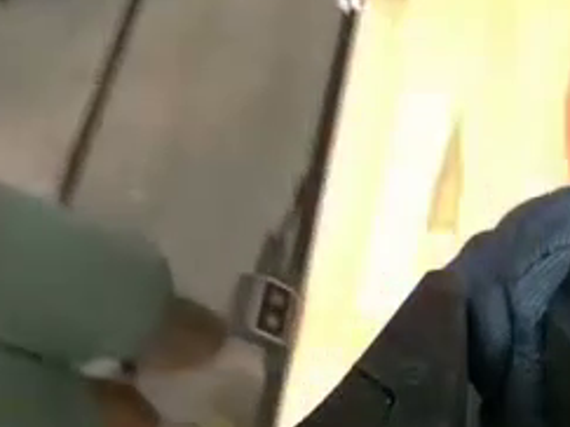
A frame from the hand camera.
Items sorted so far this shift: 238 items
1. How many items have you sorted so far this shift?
I have sorted 238 items so far this shift.
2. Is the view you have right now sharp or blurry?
Rather blurry
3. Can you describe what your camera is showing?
A blurry, tilted view shows a grey surface with dark lines, something green on the left, a very bright pale yellow area, and dark blue and black material at the lower right.
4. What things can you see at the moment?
Grey surface, green object, small socket-like fixture, bright yellowish surface, dark blue and black material
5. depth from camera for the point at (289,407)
~60 centimetres
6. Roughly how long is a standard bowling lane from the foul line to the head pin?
About 18 metres (60 feet)
